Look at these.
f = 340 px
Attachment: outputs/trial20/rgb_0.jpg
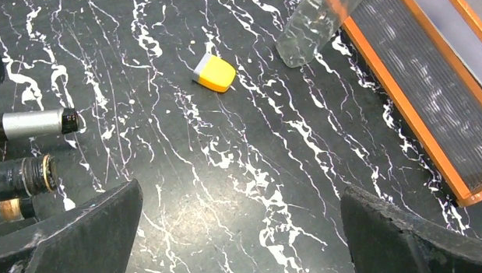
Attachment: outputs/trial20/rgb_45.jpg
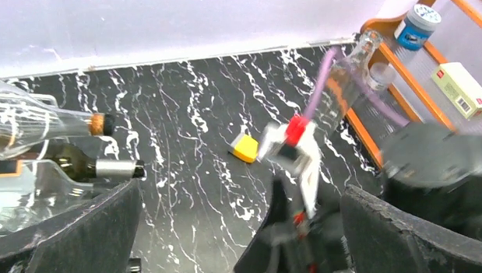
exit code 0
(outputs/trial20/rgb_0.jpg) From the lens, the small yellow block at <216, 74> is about 0.476 m away.
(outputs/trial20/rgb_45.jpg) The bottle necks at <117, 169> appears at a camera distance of 0.500 m.
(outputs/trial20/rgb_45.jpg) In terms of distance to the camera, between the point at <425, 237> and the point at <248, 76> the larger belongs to the point at <248, 76>.
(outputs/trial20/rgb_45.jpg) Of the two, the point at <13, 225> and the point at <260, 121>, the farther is the point at <260, 121>.
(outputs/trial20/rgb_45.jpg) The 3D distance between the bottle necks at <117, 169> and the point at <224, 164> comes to 0.191 m.
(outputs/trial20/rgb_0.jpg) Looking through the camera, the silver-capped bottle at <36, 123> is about 0.354 m away.
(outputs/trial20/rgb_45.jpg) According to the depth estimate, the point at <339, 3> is 0.862 m from the camera.
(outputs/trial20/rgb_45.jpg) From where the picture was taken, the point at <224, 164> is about 0.614 m away.
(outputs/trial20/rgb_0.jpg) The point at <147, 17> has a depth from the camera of 0.515 m.
